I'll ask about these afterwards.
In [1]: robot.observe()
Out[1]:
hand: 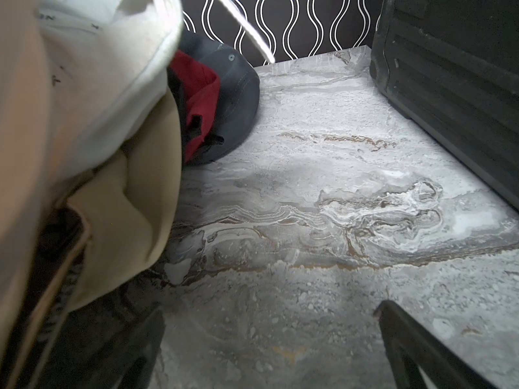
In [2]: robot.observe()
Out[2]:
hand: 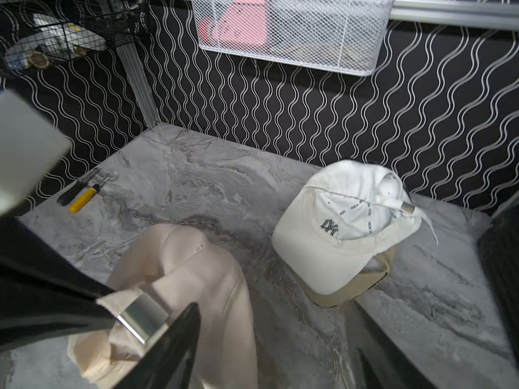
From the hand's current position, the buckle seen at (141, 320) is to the left.
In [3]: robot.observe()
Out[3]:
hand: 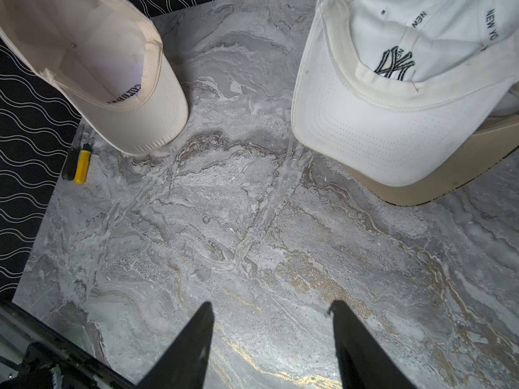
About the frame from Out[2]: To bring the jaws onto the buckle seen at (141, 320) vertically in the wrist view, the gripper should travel 24 mm down.
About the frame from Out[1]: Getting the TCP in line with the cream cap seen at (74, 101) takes 82 mm left and 79 mm up.
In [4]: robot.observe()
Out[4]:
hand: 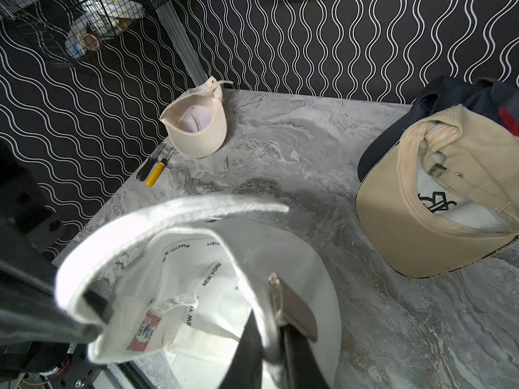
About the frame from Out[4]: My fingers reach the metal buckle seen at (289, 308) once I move 5 mm right, 17 mm up and 10 mm back.
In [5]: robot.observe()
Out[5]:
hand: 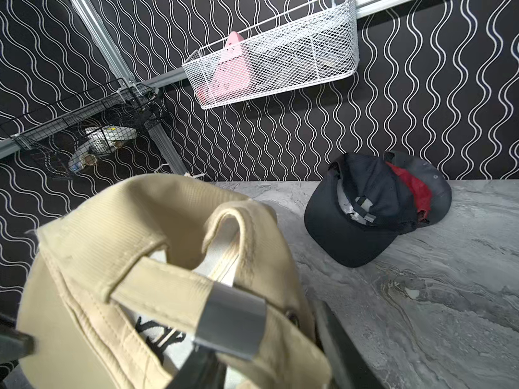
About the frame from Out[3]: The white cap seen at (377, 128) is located 226 mm from the end effector's fingertips.
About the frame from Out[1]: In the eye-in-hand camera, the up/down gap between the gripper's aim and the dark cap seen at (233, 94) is 67 mm up.
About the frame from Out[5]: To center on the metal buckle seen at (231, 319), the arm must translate left.
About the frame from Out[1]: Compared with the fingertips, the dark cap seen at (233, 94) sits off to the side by 51 mm left.
